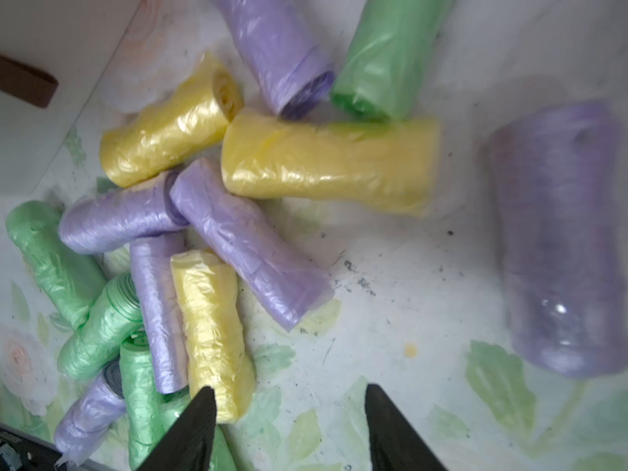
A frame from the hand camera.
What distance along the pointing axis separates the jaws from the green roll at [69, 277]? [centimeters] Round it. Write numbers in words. Eleven centimetres.
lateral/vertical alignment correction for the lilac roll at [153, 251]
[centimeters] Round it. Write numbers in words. Nine centimetres to the left, one centimetre up.
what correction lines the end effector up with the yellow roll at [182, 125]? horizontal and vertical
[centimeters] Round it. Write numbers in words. Six centimetres to the left, eight centimetres up.
